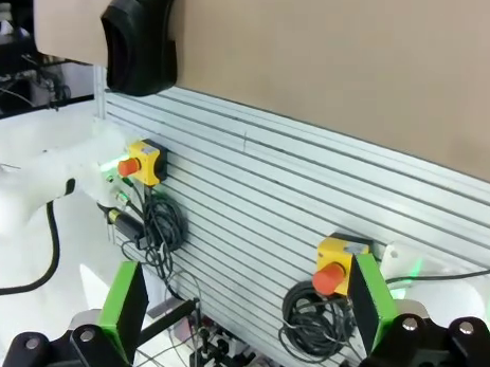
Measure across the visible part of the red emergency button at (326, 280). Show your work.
Actual size ~ 4.9 cm
Edge pixels: (317, 290), (341, 266)
Size in pixels = sqrt((341 - 317)**2 + (290 - 266)**2) = 34 px
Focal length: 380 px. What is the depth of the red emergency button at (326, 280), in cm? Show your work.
Depth = focal length * actual size / size in pixels = 380 * 4.9 / 34 = 54.8 cm
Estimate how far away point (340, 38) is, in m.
0.37
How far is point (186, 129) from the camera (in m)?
0.78
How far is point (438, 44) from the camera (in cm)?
31.0
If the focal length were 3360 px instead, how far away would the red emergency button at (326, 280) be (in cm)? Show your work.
Depth = focal length * actual size / size in pixels = 3360 * 4.9 / 34 = 484.2 cm
